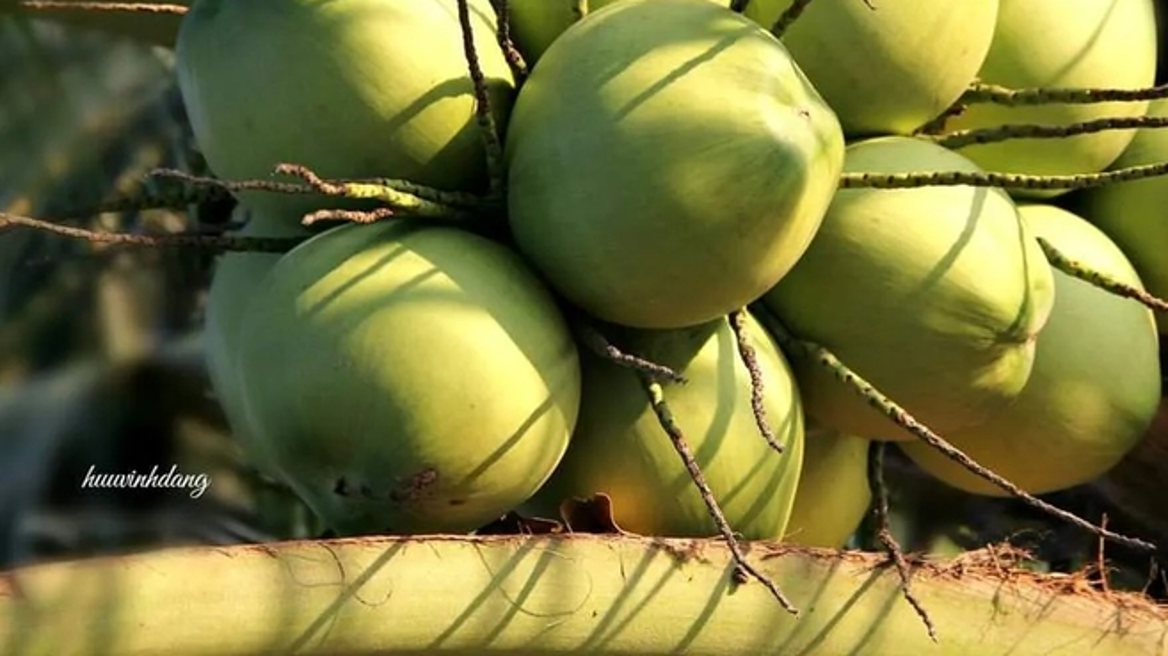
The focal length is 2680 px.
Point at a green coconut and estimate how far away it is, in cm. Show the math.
Location: (408, 377)
Edge pixels: (244, 320), (571, 431)
Apparent span = sqrt((571 - 244)^2 + (431 - 320)^2) = 345 px
Actual span: about 19.1 cm
Depth = focal length * actual span / apparent span = 2680 * 19.1 / 345 = 148.4 cm
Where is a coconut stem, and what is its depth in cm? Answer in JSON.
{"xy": [1030, 178], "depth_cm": 161.6}
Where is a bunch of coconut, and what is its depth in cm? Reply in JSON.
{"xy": [712, 187], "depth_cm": 147.2}
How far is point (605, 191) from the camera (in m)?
1.479
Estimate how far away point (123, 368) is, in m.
2.320
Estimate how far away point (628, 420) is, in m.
1.571
